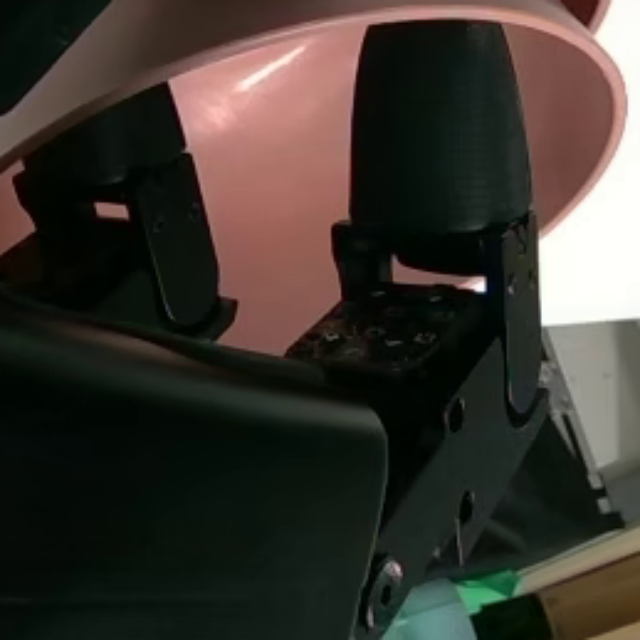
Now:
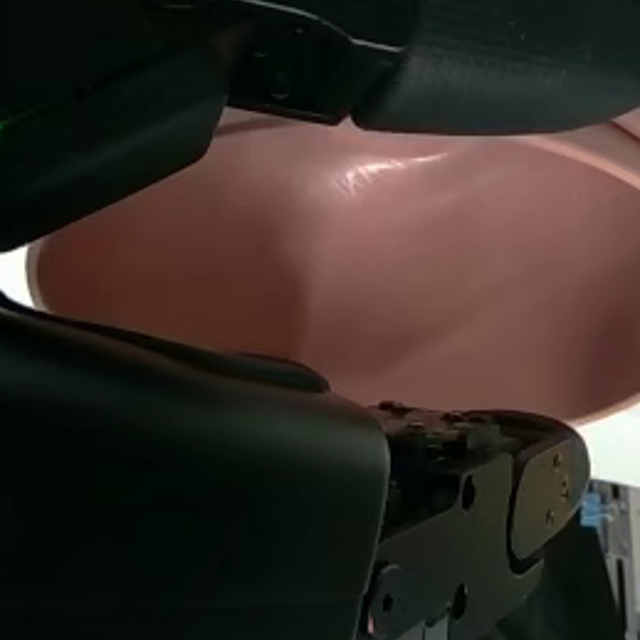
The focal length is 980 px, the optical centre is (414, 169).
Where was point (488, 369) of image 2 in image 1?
hidden
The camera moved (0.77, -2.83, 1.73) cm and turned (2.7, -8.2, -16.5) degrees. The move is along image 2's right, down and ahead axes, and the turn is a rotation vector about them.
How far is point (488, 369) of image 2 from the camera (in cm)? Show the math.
In image 1: hidden, so can't triangulate
Depth ≈ 22.7 cm
